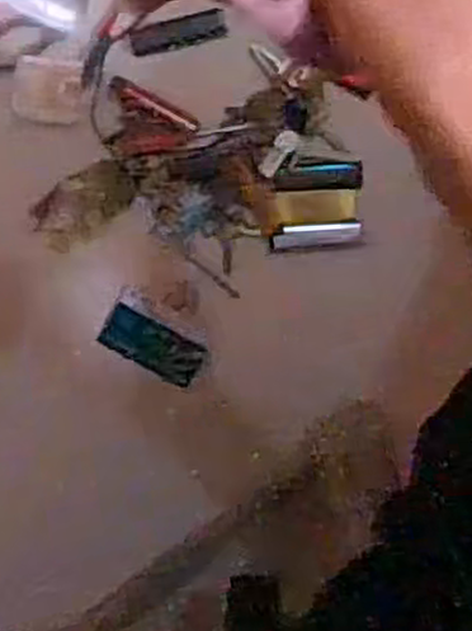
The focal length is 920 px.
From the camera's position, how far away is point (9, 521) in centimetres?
79.4

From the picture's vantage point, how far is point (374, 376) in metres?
0.79

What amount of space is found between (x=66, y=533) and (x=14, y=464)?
0.07 meters

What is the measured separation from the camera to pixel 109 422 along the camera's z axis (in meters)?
0.80

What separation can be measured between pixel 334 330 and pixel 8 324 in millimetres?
267

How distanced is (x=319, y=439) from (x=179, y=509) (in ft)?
0.41

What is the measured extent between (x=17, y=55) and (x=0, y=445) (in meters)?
0.31

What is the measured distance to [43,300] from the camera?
2.586 feet

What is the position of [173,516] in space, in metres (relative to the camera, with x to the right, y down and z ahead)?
(-0.049, 0.161, 0.804)

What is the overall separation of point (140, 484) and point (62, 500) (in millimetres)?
61

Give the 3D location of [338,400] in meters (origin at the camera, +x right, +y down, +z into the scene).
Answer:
(0.087, 0.071, 0.799)

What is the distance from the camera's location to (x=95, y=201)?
2.571ft

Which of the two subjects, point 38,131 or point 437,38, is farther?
point 38,131

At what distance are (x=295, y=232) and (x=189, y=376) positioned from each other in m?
0.15

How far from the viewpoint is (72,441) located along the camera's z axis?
0.80m

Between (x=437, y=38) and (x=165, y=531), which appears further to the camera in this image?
(x=165, y=531)

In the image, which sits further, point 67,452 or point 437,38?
point 67,452

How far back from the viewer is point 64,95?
2.485 ft

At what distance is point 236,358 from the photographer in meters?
0.81

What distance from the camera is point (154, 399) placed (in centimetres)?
80.4

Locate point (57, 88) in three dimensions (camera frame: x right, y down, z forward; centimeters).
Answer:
(-14.6, -18.5, 75.5)
